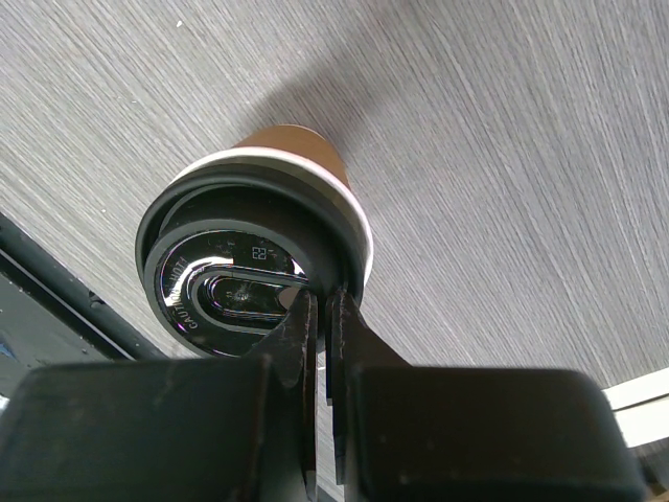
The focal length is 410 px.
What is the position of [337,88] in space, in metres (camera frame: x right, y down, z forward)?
(0.001, -0.087, 0.220)

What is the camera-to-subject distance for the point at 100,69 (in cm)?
21.7

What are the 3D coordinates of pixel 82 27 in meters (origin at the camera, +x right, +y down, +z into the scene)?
(-0.130, -0.114, 0.207)

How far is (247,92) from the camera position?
0.728 ft

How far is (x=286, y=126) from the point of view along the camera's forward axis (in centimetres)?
22.5

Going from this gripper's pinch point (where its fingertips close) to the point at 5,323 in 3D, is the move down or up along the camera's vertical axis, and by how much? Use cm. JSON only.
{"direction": "down", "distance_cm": 3.8}

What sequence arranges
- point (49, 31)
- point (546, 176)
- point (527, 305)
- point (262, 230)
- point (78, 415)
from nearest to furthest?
point (78, 415)
point (262, 230)
point (49, 31)
point (546, 176)
point (527, 305)

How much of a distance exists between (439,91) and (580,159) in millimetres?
95

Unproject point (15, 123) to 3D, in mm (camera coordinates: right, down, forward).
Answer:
(-184, -73, 232)

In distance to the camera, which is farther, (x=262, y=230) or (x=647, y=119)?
(x=647, y=119)

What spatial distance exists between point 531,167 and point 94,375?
0.255 metres

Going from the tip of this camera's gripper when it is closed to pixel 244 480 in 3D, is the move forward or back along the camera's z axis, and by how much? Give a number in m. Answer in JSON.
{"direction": "back", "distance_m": 0.111}

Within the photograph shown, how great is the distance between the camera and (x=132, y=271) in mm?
283

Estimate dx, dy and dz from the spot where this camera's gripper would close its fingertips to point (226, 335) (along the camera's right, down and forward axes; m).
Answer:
(-0.040, 0.015, 0.009)

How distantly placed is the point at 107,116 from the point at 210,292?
0.146 m

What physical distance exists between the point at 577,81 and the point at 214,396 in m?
0.249

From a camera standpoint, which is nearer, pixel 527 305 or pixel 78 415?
pixel 78 415

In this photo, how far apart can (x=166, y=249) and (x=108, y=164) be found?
143 millimetres

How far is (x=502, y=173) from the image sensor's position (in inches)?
9.56

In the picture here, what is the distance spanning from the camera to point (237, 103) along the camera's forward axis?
0.736ft

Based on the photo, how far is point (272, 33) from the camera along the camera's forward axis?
20.7 centimetres

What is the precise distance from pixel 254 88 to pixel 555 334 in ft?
0.895

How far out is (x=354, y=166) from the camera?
0.796 feet

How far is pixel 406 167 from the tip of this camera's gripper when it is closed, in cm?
12.3

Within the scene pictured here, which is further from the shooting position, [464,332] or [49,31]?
[464,332]

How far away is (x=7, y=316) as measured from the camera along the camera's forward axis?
305mm

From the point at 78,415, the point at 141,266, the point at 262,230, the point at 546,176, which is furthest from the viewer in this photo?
the point at 546,176
